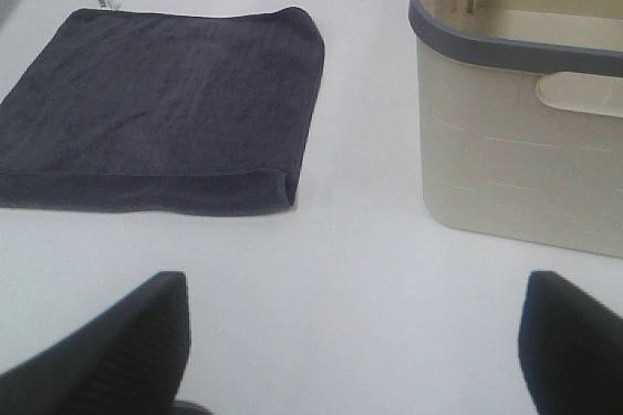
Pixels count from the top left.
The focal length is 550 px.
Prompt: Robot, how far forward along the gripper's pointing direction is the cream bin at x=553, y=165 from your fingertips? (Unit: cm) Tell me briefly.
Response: Roughly 23.1 centimetres ahead of the tips.

